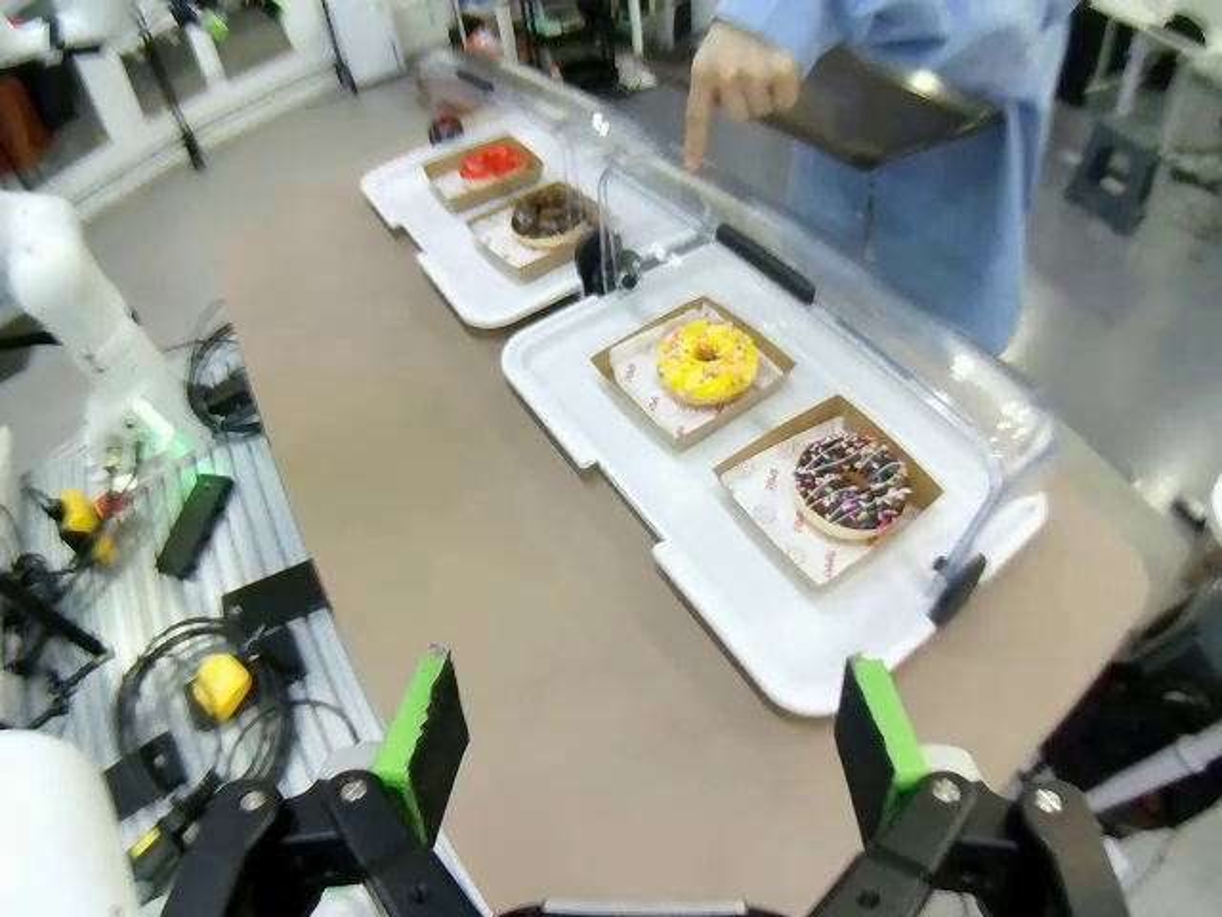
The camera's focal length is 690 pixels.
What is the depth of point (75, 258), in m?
0.622
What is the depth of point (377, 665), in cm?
51.0
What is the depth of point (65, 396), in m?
2.146
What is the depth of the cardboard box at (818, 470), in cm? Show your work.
Actual size ~ 13.6 cm
Edge pixels: (781, 425), (885, 553)
Apparent size = sqrt((885 - 781)**2 + (553 - 425)**2) = 165 px
Distance = focal length * actual size / apparent size = 690 * 13.6 / 165 = 56.9 cm
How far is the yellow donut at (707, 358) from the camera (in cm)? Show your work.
Actual size ~ 8.9 cm
Edge pixels: (659, 363), (757, 363)
Apparent size = 757 - 659 = 98 px
Distance = focal length * actual size / apparent size = 690 * 8.9 / 98 = 62.7 cm
